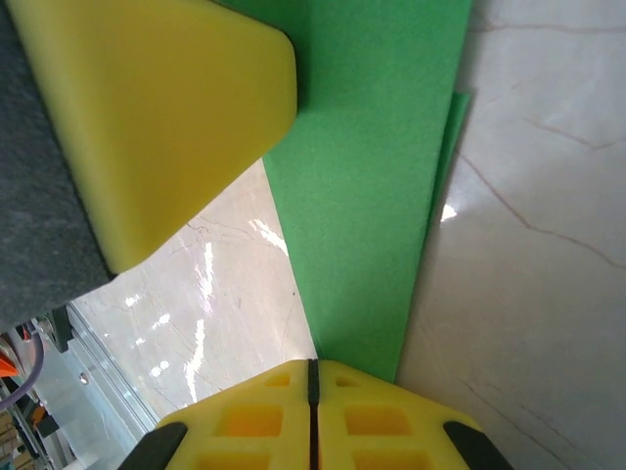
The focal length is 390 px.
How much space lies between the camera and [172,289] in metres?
0.137

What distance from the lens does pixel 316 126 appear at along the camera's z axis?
0.219 ft

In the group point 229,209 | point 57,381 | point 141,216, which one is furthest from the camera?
point 57,381

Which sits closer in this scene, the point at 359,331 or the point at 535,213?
the point at 535,213

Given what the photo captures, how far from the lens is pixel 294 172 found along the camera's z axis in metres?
0.074

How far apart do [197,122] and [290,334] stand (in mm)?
64

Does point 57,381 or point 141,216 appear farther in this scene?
point 57,381

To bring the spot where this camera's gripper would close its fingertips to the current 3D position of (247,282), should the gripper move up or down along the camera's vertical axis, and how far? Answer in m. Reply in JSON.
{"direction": "up", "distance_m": 0.023}

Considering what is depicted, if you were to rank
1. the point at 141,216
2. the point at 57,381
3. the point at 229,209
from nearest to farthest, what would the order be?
the point at 141,216
the point at 229,209
the point at 57,381

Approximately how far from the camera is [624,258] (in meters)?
0.046

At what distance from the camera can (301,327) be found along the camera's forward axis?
9.4 centimetres

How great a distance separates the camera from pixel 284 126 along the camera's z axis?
0.063 meters

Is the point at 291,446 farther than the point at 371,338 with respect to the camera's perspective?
No

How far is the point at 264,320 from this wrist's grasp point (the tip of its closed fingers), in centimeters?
2.1

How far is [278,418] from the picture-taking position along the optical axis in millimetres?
70

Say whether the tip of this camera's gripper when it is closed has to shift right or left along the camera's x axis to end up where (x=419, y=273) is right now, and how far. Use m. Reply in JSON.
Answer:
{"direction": "right", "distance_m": 0.018}

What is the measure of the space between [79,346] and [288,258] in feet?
0.902

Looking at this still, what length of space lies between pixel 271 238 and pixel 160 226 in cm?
4.1

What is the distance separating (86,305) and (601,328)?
251 millimetres

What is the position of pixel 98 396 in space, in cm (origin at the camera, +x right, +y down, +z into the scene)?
(-16.8, 12.8, 30.5)

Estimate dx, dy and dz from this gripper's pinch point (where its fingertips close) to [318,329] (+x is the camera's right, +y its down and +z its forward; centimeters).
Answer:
(0.1, -1.4, -0.5)

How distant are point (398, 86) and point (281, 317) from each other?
64mm

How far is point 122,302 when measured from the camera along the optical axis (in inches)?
7.14

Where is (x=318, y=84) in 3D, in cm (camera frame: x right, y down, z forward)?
(0.2, -2.5, 6.3)

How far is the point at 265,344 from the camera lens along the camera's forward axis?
4.27 inches

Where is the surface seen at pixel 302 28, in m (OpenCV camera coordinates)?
(-0.001, -0.033, 0.061)

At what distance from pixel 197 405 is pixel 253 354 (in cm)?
4.6
